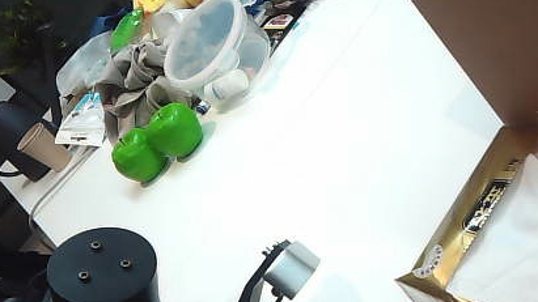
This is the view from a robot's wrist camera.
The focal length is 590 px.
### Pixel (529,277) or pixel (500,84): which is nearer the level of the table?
Pixel (529,277)

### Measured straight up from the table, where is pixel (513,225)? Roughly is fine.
6 cm

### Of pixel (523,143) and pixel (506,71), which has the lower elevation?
Pixel (523,143)

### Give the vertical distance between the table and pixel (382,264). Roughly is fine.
0 cm

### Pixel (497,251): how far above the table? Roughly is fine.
6 cm

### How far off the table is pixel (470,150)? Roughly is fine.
0 cm

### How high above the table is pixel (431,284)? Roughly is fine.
6 cm

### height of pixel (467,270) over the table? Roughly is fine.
6 cm

